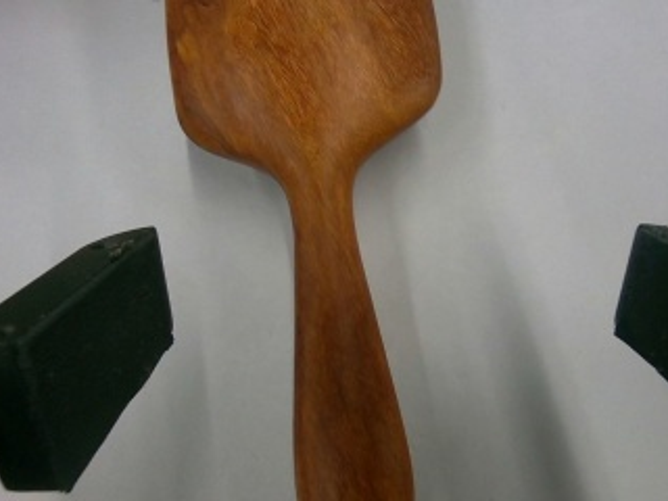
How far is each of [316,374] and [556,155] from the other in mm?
110

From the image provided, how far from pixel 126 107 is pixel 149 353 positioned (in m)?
0.129

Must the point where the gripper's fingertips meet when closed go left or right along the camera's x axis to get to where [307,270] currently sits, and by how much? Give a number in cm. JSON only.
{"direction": "left", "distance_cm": 2.1}

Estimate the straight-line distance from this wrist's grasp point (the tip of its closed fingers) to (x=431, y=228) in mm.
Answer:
43

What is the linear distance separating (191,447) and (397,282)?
0.259 ft

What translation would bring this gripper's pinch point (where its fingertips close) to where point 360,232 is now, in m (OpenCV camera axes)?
(-0.007, -0.012, 0.039)

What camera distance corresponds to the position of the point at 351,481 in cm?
10.7

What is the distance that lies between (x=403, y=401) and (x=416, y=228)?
55mm

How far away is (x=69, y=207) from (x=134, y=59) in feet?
0.216

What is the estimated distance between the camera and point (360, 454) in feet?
0.356

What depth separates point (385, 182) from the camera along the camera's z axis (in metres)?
0.156

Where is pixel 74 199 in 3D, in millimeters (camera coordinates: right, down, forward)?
(-93, -18, 168)

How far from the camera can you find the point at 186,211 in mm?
161

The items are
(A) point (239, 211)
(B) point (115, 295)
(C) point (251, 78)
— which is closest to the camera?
(B) point (115, 295)

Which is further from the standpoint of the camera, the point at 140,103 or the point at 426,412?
the point at 140,103

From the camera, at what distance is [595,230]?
142 millimetres

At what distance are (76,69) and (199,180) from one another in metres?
0.076

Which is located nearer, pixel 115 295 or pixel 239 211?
pixel 115 295

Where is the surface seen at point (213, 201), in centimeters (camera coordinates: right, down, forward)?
(-4.2, -1.7, 16.1)

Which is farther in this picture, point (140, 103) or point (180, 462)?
point (140, 103)

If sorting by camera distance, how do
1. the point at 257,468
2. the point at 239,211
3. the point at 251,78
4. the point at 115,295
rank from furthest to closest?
the point at 239,211 > the point at 257,468 > the point at 251,78 > the point at 115,295

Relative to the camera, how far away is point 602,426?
124 millimetres

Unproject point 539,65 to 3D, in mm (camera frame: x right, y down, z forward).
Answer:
(77, -69, 165)

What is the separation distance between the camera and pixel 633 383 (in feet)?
0.415

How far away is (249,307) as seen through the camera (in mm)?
147

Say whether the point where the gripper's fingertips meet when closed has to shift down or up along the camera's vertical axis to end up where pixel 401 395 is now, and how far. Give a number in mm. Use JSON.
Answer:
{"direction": "down", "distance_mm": 36}

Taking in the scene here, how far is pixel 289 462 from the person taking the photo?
0.430 ft
